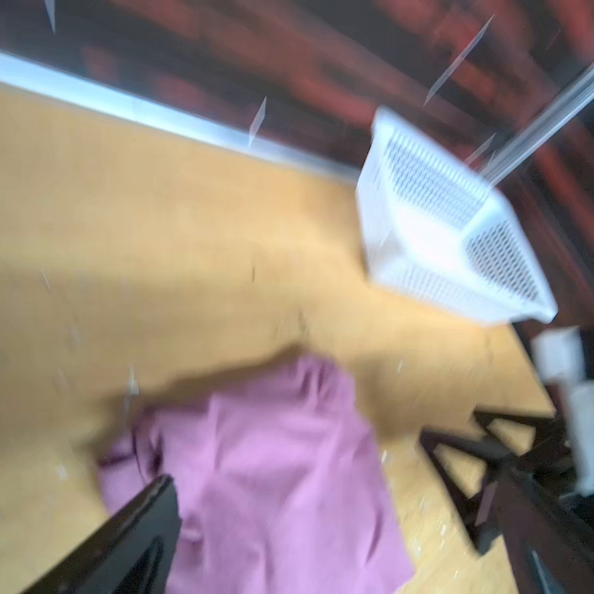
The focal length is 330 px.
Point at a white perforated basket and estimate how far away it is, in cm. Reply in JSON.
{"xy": [459, 236], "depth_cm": 68.2}
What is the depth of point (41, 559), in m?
0.18
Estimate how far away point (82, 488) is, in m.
0.20
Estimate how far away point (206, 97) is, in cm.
42.0
